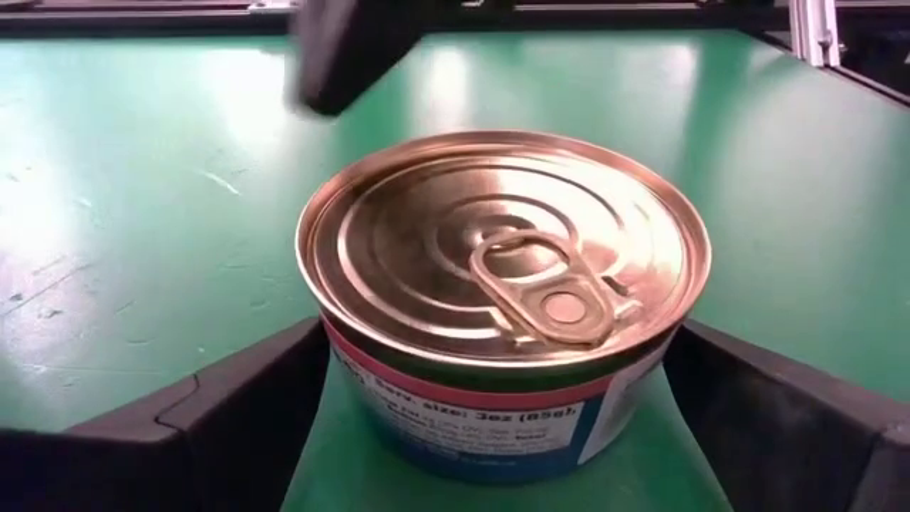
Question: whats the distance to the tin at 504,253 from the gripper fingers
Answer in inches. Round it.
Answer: 1

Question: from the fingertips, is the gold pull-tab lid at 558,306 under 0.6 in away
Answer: No.

